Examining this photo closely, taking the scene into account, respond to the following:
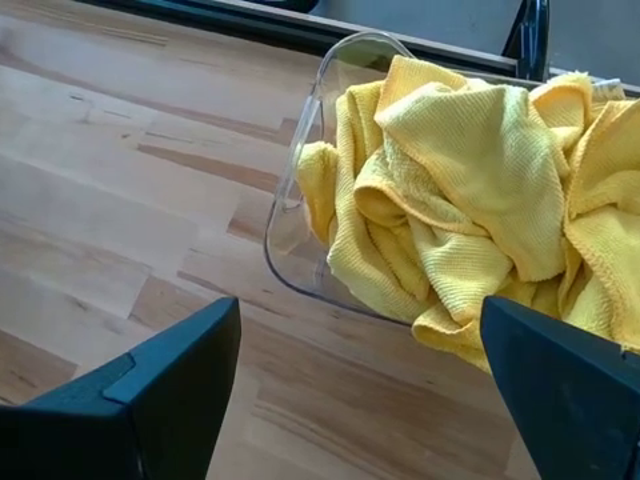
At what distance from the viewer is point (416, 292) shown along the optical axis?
0.785ft

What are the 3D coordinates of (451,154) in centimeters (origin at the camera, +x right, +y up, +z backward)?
(6.9, 4.5, -22.6)

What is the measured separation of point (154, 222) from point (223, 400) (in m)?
0.297

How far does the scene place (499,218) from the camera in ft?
0.726

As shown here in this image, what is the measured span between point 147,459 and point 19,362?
0.347 m

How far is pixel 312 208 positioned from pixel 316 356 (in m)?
0.109

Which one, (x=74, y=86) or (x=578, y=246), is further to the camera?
(x=74, y=86)

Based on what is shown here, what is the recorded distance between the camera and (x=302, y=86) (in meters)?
0.390

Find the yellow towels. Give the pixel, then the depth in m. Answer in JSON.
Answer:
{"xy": [491, 200], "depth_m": 0.222}

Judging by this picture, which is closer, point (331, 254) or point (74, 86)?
point (331, 254)

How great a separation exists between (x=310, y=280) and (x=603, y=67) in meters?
1.490

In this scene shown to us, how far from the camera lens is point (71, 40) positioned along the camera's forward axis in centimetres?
44.0

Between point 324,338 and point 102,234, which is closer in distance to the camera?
point 324,338

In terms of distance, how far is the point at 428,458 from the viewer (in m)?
0.281

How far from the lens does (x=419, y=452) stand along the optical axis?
0.283m

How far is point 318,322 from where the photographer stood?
31.9 centimetres

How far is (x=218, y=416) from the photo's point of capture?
0.091 meters

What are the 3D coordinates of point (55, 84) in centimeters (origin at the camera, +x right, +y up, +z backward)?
(-26.0, 15.2, -42.3)
